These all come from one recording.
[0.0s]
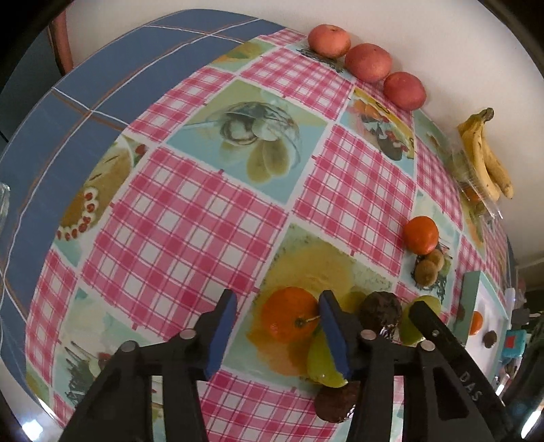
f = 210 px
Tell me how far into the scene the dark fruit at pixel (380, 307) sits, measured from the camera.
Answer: approximately 5.1 inches
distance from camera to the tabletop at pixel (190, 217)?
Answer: approximately 5.4 inches
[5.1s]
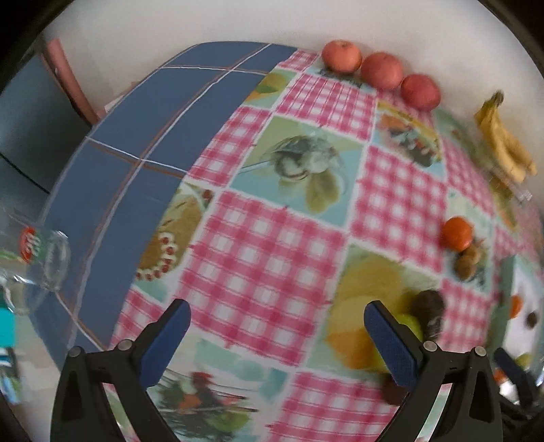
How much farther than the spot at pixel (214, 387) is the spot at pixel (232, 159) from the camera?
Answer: approximately 2.6 inches
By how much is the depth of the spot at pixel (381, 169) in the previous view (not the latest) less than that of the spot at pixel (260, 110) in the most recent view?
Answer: 1.2 inches
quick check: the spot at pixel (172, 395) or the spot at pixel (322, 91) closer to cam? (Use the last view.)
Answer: the spot at pixel (172, 395)
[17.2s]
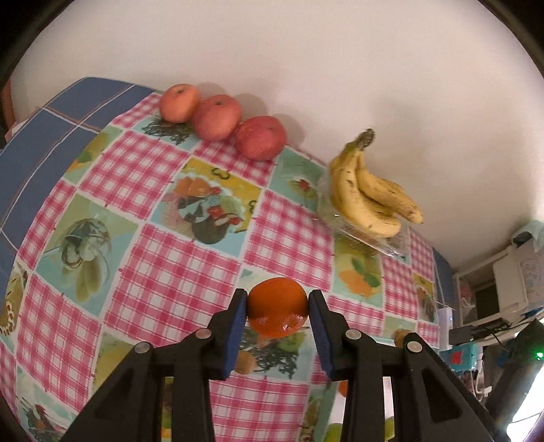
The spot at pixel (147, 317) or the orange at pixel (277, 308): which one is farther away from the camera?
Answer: the spot at pixel (147, 317)
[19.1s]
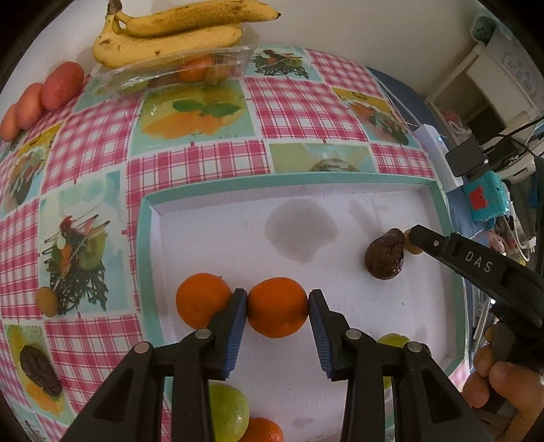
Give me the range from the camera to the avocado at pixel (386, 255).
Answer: approximately 5.7 inches
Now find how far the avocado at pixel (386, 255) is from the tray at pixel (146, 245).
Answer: approximately 6.6 inches
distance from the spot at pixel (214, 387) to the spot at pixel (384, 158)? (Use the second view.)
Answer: approximately 11.4 inches
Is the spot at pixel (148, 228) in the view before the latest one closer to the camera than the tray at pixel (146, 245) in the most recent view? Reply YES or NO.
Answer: NO
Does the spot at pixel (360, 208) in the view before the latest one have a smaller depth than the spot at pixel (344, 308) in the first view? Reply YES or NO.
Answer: NO
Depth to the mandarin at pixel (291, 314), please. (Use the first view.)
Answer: approximately 4.4 inches
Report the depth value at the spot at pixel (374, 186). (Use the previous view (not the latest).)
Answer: approximately 11.0 inches
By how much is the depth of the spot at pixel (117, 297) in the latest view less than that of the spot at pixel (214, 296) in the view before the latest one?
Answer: 3.6 inches
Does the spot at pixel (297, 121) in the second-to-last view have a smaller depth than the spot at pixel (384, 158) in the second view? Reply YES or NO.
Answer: NO
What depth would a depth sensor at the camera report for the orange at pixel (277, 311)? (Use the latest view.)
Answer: approximately 4.0 inches
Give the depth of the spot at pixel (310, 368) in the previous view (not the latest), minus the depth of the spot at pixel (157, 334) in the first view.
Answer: 4.2 inches
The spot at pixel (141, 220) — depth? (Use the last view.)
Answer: approximately 4.2 inches
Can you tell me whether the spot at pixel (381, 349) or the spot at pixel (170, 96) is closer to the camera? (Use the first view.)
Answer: the spot at pixel (381, 349)
